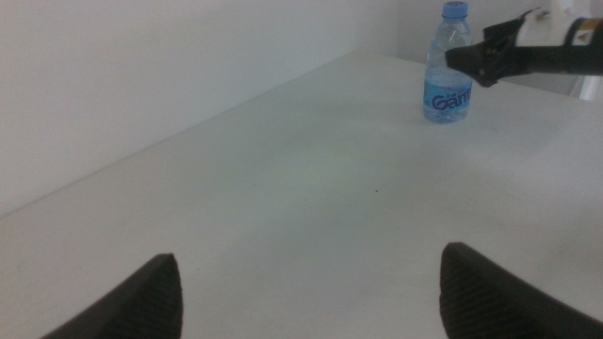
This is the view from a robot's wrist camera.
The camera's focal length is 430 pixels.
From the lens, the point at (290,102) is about 0.754 meters away.
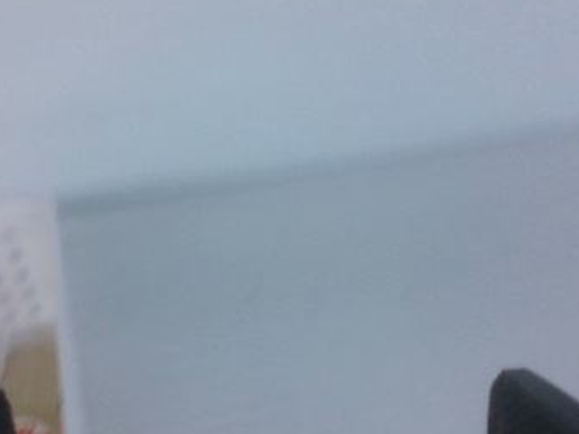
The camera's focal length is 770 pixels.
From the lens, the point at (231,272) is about 0.571 meters away.
